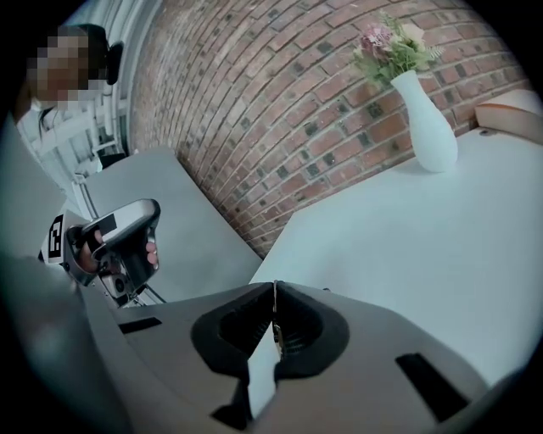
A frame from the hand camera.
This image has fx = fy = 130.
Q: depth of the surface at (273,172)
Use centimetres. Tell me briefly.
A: The surface at (273,172) is at a depth of 50.3 cm.
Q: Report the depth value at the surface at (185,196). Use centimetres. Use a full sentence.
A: In camera coordinates, the surface at (185,196) has a depth of 60.3 cm.
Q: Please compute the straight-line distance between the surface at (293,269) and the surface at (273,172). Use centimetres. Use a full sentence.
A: The distance from the surface at (293,269) to the surface at (273,172) is 37.7 cm.
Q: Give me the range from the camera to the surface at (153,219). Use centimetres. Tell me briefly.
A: The scene depth at the surface at (153,219) is 12.7 cm.
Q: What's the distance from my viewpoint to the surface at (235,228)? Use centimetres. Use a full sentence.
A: The camera's distance to the surface at (235,228) comes out to 87.0 cm.
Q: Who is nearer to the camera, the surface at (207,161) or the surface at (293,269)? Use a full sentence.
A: Between the surface at (207,161) and the surface at (293,269), the one more in the foreground is the surface at (293,269).
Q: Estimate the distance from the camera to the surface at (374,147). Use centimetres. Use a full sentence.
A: The camera is separated from the surface at (374,147) by 29.9 cm.
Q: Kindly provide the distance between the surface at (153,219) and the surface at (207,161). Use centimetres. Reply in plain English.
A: Straight-line distance, the surface at (153,219) to the surface at (207,161): 62.1 cm.
